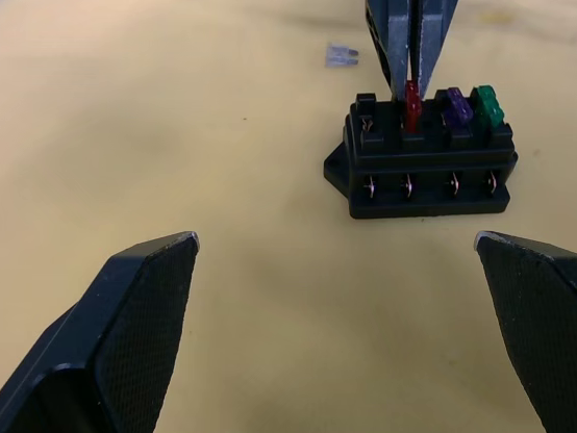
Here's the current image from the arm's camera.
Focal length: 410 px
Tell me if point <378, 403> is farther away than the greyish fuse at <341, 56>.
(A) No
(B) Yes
A
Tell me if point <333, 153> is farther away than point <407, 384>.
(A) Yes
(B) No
A
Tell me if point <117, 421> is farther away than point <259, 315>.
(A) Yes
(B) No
B
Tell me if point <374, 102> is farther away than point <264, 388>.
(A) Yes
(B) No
A
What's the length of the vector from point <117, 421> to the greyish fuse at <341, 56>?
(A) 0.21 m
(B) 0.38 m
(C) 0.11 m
A
